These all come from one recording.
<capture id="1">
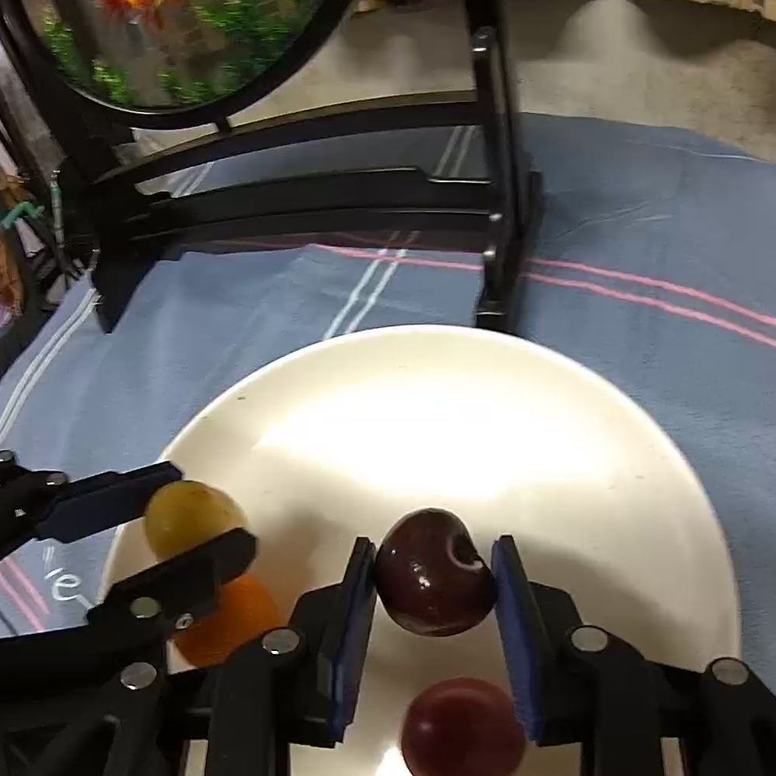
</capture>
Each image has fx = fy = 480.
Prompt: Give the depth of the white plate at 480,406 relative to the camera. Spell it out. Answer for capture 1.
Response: eight inches

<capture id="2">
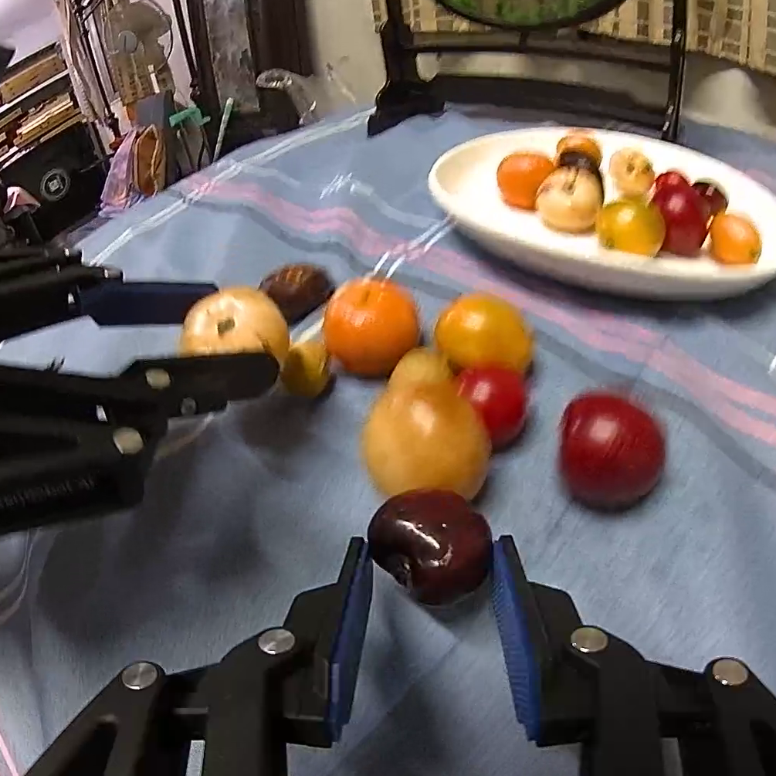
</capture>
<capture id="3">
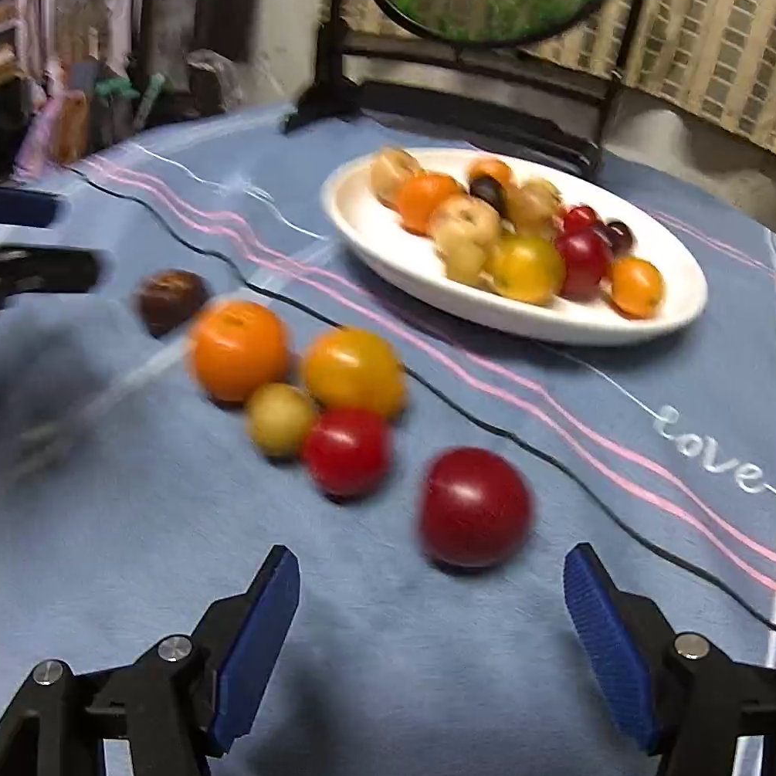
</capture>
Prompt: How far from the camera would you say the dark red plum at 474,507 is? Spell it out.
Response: five inches

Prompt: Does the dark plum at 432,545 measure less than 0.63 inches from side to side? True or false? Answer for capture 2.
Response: false

